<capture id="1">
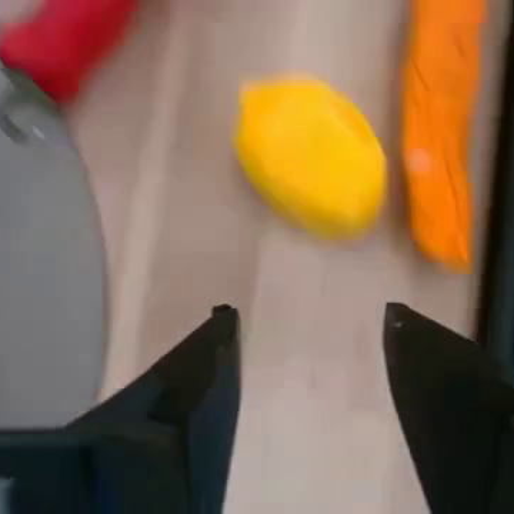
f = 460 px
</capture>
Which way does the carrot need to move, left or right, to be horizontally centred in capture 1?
left
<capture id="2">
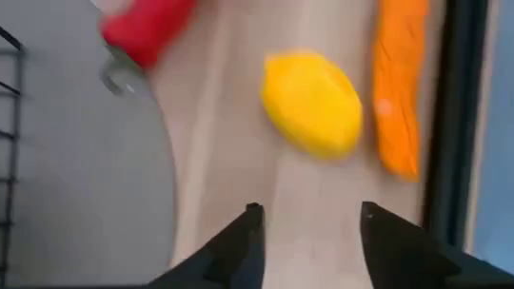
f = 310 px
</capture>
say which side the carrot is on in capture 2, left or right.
right
